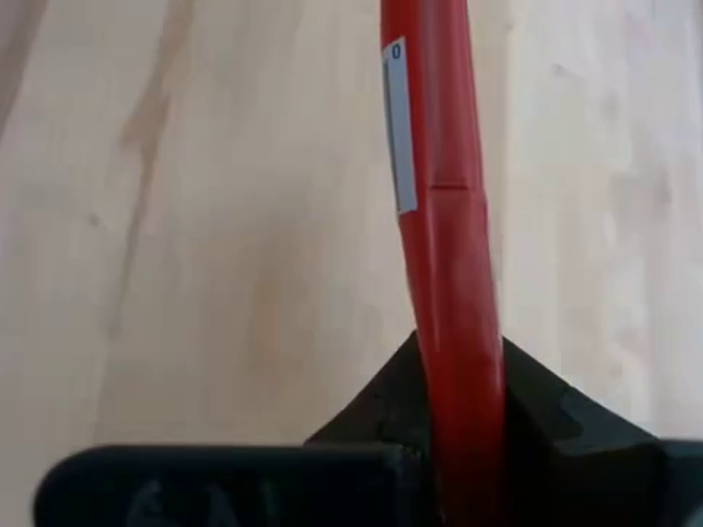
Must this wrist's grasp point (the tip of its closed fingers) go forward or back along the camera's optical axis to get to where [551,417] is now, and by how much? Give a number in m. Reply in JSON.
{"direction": "back", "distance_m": 0.045}

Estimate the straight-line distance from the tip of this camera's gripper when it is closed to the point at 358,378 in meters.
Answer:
0.12

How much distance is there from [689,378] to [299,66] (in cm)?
34.9

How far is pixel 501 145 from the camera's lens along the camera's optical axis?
0.950 feet

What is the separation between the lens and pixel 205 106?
0.698 ft

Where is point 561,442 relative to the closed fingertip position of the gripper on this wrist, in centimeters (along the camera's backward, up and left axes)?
(5.1, -0.3, -0.4)

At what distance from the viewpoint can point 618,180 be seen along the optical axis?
13.44 inches

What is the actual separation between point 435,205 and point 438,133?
1.1 centimetres

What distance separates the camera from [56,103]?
18.9 cm

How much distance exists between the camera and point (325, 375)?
21.3 cm

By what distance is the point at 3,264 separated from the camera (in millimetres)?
172

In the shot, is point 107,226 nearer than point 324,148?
Yes

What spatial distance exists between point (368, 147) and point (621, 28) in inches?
11.66

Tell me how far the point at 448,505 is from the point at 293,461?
0.147ft

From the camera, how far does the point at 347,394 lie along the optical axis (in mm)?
215

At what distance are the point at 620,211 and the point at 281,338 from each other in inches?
10.67

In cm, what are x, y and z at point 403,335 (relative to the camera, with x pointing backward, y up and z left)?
(-23.4, -3.6, -2.6)

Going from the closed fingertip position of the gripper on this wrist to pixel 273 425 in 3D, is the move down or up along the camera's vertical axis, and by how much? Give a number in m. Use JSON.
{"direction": "down", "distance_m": 0.047}

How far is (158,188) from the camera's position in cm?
19.8

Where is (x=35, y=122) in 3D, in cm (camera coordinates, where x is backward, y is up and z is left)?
(-18.5, 5.1, 11.4)

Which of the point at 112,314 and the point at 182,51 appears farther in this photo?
the point at 182,51

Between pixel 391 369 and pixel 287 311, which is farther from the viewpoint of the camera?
pixel 287 311

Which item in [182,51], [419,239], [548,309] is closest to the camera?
[419,239]

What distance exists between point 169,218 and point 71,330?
0.05 meters

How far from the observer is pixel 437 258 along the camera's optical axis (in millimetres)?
72

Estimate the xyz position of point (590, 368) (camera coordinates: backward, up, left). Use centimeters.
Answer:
(-28.8, -6.7, -15.2)

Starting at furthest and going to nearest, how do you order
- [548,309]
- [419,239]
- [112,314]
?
[548,309] → [112,314] → [419,239]
